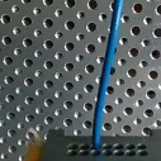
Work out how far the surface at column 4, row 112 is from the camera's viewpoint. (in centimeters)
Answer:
39.7 centimeters
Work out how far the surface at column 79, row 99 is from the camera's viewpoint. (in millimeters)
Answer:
378 millimeters
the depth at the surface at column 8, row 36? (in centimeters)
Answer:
36.7 centimeters
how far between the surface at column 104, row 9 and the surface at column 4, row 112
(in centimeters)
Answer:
14.9 centimeters
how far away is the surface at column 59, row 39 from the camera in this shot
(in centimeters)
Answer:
35.9 centimeters
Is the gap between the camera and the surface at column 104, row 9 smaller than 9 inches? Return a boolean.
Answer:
false
